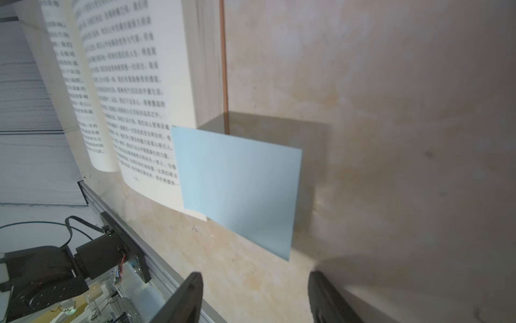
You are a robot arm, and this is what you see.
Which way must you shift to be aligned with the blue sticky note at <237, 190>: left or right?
left
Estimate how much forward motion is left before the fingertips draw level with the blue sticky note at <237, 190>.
~0.01 metres
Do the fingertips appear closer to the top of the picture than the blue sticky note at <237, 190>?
no
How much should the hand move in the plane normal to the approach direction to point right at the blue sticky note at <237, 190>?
left 0.01 metres, up 0.04 metres
